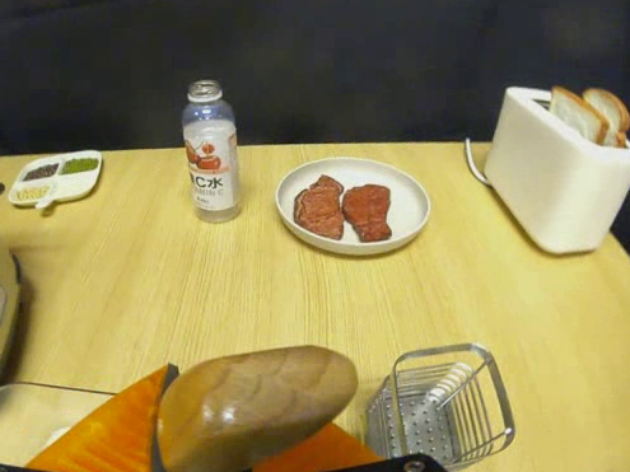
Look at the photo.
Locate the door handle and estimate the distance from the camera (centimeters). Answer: No door handle in view, so I can't say.
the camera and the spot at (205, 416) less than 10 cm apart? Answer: yep
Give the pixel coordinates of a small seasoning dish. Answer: (55, 177)
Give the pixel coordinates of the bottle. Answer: (211, 153)
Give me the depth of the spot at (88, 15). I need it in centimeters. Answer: around 50.1 cm
